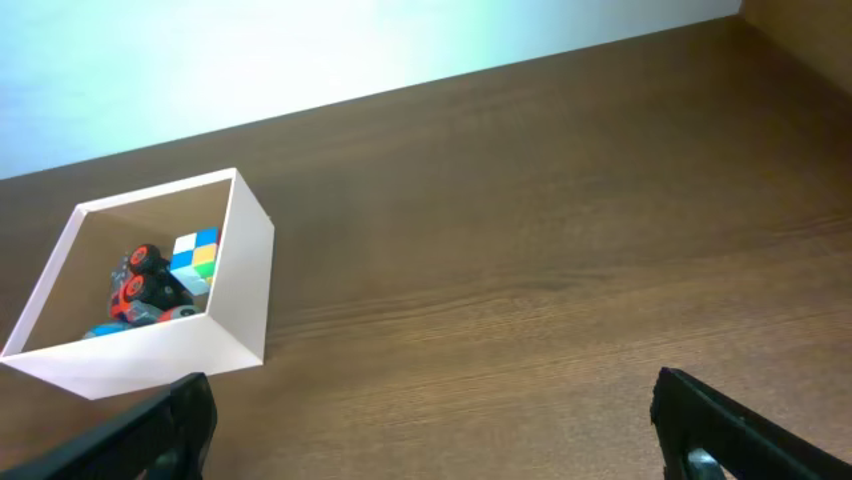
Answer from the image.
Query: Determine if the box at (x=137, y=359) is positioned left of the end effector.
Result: yes
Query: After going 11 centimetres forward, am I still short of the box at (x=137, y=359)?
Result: yes
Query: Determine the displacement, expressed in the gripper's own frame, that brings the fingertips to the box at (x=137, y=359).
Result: 25.8 centimetres to the left, 18.8 centimetres down, 23.2 centimetres forward
